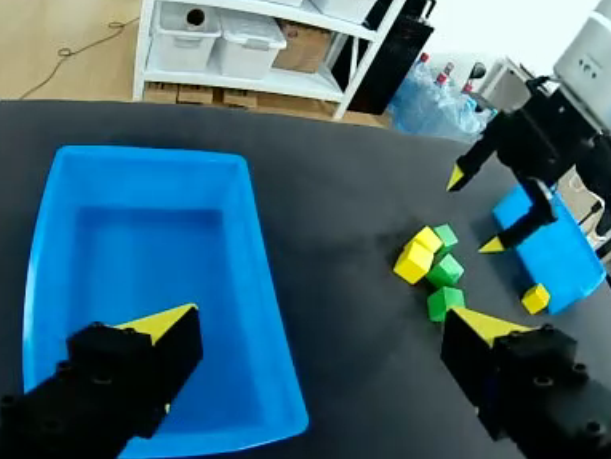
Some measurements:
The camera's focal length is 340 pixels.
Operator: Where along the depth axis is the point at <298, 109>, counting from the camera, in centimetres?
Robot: 175.8cm from the camera.
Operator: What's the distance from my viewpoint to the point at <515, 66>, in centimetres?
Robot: 212.0cm or so.
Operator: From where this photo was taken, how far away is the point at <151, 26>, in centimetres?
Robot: Close to 120.5cm.
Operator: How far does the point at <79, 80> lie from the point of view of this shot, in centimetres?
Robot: About 127.0cm from the camera.
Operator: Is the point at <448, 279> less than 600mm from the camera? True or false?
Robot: True.
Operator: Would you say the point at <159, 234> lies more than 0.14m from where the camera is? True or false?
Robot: True.
